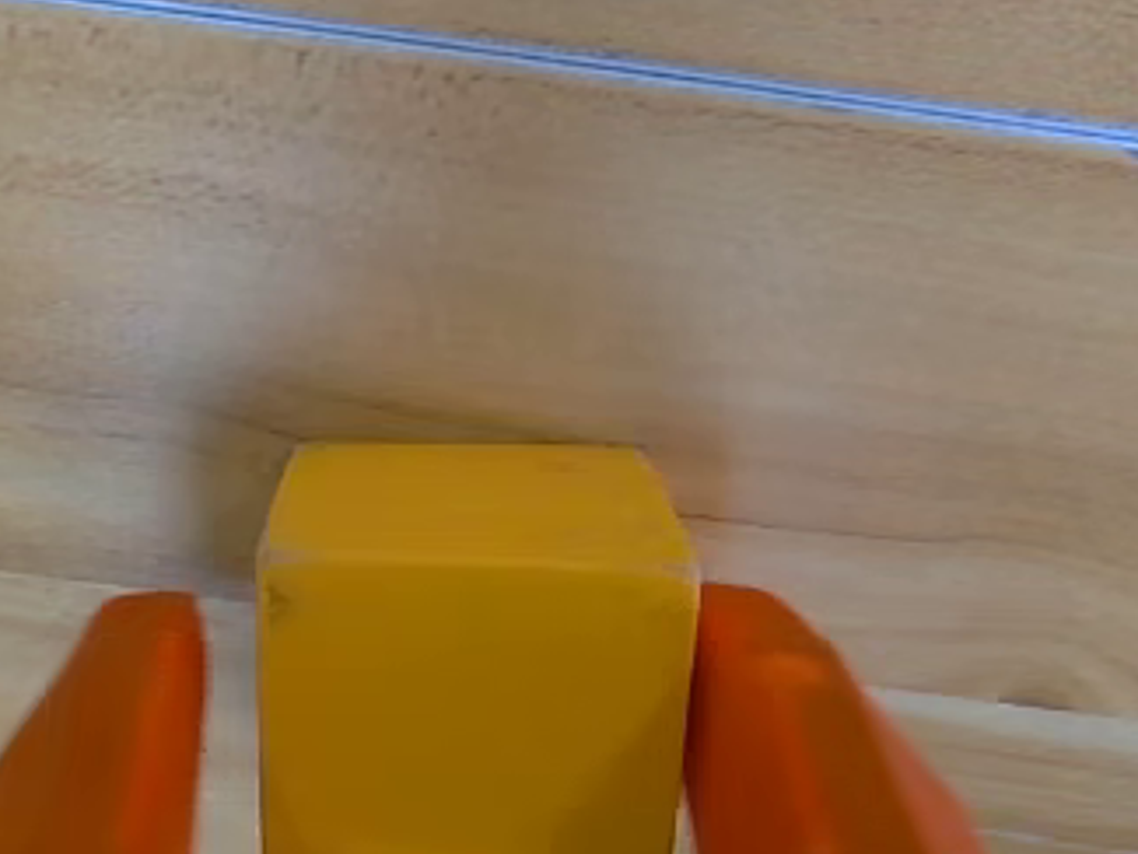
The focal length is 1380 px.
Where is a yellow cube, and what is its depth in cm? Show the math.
Position in the image: (477, 614)
Endpoints: (260, 682), (688, 682)
Size in pixels = 688 − 260 = 428 px
Actual size ≈ 3.9 cm
Distance from the camera = focal length × actual size / size in pixels = 1380 × 3.9 / 428 = 12.6 cm
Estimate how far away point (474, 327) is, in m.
0.153
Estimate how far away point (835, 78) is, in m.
0.142
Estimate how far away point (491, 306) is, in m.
0.152
